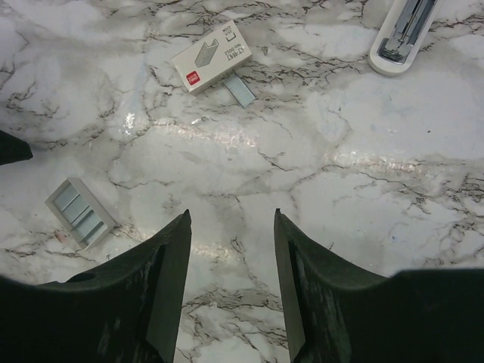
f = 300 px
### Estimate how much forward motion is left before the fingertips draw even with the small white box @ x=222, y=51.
13.2 centimeters.

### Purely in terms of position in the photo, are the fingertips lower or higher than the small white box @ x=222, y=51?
Lower.

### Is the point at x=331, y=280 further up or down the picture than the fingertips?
Down.

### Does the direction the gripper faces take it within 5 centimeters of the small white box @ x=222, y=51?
Yes.

